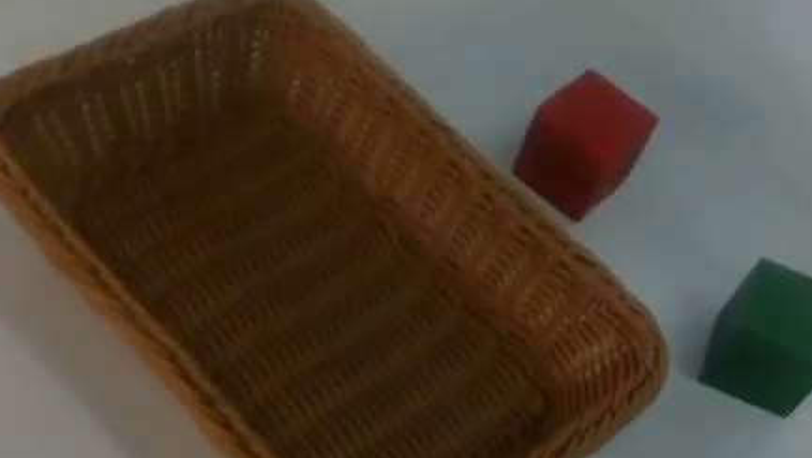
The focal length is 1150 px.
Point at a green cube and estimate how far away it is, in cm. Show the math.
Position in the image: (777, 333)
Edge pixels: (751, 401), (803, 275)
Span in pixels = sqrt((803 - 751)**2 + (401 - 275)**2) = 136 px
True span ~ 6.7 cm
Depth = focal length * true span / span in pixels = 1150 * 6.7 / 136 = 56.7 cm
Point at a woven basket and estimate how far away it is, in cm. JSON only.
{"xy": [370, 318], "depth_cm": 55.4}
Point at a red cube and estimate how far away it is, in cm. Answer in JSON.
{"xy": [589, 130], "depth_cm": 59.8}
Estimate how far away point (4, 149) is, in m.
0.488
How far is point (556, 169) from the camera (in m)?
0.615
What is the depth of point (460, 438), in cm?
52.8
